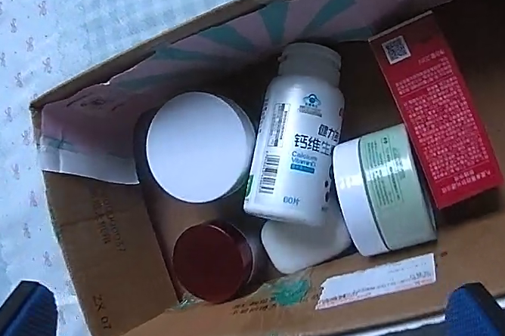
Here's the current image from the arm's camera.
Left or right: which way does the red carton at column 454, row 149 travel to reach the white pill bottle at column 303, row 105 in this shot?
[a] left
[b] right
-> [a]
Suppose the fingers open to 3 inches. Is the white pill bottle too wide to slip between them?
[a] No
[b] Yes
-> [a]
